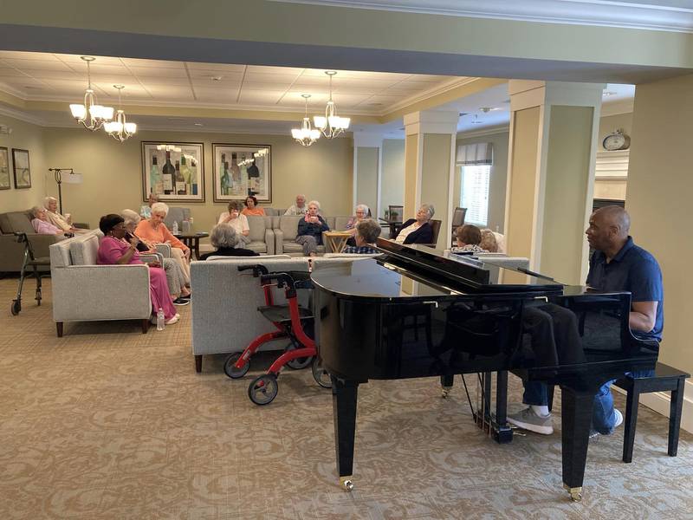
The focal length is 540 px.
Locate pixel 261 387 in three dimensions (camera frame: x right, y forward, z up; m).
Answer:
(-0.56, 3.53, -0.84)

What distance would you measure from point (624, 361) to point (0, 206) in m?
8.49

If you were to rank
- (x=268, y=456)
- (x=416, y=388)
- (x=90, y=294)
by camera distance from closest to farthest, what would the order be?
(x=268, y=456) → (x=416, y=388) → (x=90, y=294)

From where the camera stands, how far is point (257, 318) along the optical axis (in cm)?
407

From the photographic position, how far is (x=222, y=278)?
395 centimetres

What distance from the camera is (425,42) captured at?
3.04m

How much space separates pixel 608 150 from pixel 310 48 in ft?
20.8

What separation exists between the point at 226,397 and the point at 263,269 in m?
0.90

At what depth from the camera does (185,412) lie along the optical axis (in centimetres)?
341

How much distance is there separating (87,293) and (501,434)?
3694 millimetres

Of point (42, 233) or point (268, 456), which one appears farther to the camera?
point (42, 233)

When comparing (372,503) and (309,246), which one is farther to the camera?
(309,246)

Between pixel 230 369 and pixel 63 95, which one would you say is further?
pixel 63 95

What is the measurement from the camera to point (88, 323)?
17.6 feet

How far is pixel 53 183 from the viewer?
407 inches

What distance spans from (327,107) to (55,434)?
5.00 m

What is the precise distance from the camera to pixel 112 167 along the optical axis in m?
10.7

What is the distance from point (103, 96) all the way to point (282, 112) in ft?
8.96

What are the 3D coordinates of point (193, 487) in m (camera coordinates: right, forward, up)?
(-0.73, 2.60, -1.09)

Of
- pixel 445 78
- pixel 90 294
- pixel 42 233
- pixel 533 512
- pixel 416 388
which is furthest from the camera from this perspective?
pixel 42 233

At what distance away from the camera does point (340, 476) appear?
8.54 feet

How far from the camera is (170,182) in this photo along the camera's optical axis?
1089cm

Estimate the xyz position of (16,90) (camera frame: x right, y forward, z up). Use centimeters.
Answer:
(-462, 757, 237)
